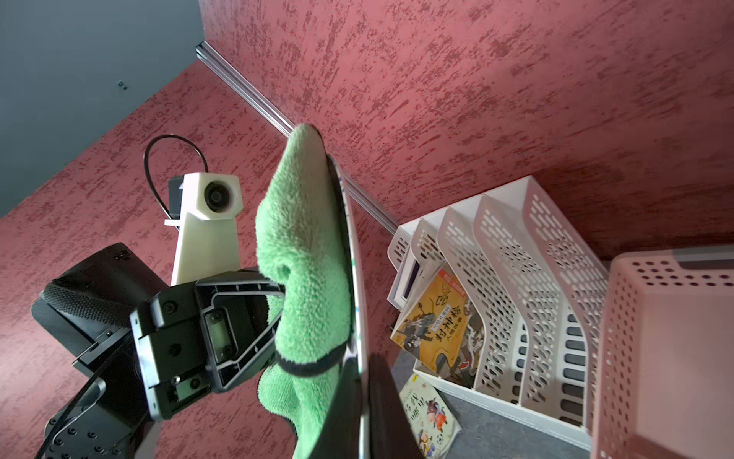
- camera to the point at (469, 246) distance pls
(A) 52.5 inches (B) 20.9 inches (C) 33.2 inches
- (B) 20.9 inches
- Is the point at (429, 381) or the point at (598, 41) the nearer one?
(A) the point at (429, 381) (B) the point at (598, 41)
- (B) the point at (598, 41)
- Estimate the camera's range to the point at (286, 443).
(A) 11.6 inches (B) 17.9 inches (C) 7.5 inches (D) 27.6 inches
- (D) 27.6 inches
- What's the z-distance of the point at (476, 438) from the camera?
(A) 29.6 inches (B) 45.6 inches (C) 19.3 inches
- (C) 19.3 inches
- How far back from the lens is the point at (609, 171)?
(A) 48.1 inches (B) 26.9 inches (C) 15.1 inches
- (C) 15.1 inches
